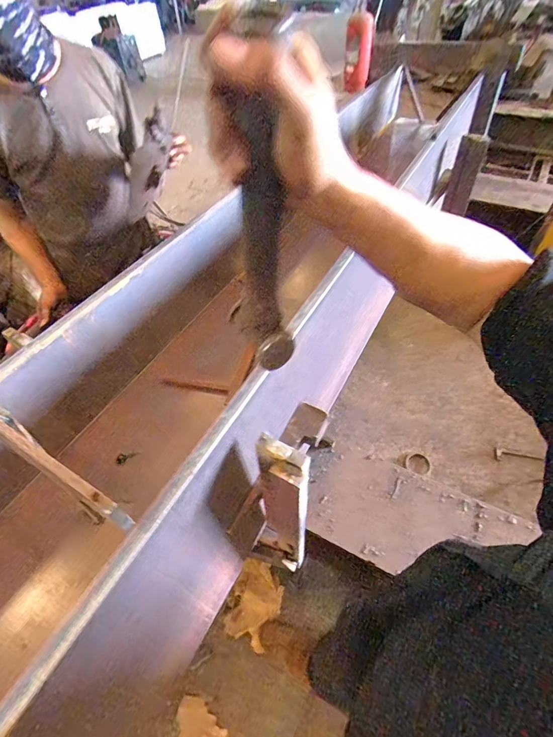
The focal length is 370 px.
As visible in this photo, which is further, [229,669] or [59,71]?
[229,669]

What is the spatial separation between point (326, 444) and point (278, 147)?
1.063 meters

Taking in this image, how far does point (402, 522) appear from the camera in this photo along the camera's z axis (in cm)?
105.5

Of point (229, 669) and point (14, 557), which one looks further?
point (229, 669)

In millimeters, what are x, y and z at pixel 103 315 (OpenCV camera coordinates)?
(-328, -100, 691)

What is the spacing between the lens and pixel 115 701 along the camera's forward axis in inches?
42.60

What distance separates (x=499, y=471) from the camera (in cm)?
153.8

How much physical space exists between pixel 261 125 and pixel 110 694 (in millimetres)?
1490

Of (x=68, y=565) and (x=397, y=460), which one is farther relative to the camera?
(x=397, y=460)

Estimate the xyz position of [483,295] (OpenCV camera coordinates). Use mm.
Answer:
(205, -72, 362)

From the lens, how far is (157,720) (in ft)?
3.585

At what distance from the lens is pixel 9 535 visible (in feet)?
2.027

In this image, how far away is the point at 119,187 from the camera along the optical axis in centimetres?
103.0

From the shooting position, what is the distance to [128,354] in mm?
735

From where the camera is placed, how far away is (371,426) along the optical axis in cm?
166.7

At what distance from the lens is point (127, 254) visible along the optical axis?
111.3 cm

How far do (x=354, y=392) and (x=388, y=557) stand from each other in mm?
964

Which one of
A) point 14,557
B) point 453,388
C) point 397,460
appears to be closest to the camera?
point 14,557

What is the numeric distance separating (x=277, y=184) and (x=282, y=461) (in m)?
0.353

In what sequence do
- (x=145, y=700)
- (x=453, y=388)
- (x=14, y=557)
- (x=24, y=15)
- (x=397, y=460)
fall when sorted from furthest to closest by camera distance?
(x=453, y=388), (x=397, y=460), (x=145, y=700), (x=24, y=15), (x=14, y=557)

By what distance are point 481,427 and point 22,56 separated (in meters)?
1.979

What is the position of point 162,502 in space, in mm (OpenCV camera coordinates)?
(-137, 160, 437)

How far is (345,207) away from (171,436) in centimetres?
64.6
